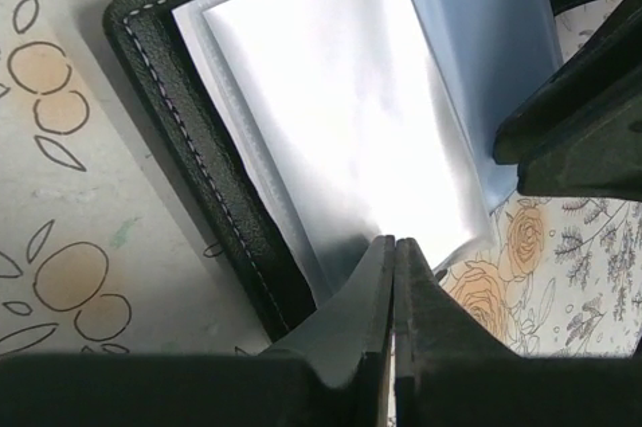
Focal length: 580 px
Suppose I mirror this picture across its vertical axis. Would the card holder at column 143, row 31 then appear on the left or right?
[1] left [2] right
2
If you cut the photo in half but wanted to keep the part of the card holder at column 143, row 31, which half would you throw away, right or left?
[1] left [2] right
2
